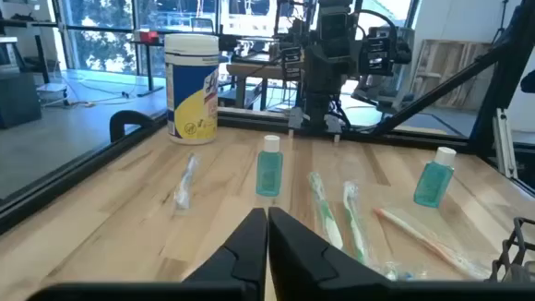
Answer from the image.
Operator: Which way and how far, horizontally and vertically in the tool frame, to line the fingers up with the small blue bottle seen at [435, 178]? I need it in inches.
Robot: 10.7 inches right, 4.4 inches down
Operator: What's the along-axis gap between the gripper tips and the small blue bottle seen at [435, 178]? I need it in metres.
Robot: 0.302 metres
